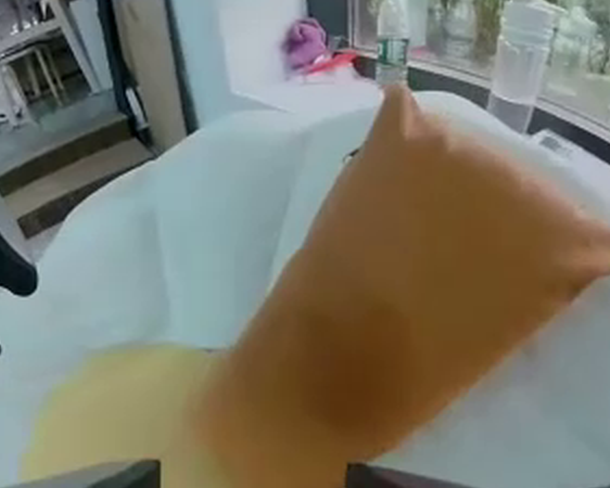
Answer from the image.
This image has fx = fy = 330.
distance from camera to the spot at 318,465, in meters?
Maybe 0.228 meters.
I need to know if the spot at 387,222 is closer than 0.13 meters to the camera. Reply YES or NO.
NO
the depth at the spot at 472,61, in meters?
Looks like 0.760 meters.
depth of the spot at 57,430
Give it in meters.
Somewhere near 0.313 meters.
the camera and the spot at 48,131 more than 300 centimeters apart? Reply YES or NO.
NO
